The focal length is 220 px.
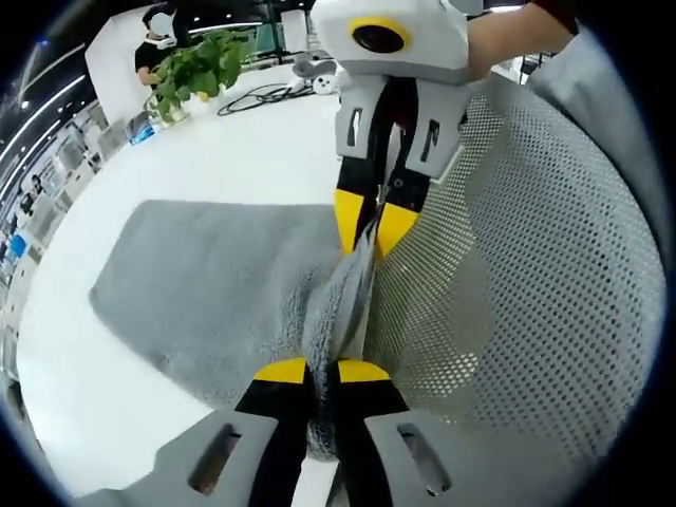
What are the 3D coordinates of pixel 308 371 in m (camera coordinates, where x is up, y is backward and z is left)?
(-0.054, -0.097, 0.011)

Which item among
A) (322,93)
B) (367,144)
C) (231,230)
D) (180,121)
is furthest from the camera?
(180,121)

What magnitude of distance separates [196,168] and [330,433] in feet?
1.350

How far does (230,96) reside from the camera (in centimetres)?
64.3

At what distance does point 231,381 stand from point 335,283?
108 mm

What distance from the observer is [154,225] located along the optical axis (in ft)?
0.790

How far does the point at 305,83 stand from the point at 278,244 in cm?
62.0

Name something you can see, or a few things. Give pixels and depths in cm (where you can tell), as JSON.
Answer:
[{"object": "white table", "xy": [254, 158], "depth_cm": 30.9}, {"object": "grey towel", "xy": [212, 286], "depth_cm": 18.3}, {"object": "potted plant", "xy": [195, 68]}]

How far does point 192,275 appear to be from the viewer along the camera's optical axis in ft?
0.631

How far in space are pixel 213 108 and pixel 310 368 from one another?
846 millimetres

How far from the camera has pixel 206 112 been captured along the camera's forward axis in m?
0.562

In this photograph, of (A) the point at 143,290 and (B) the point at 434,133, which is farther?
(A) the point at 143,290

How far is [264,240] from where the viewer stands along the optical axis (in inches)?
8.08

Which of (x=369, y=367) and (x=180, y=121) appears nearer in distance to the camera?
(x=369, y=367)

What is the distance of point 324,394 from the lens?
88mm

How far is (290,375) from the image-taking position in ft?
0.288

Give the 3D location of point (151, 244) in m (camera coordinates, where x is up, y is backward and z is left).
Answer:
(0.017, -0.222, 0.234)

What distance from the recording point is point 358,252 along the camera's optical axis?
0.474 ft
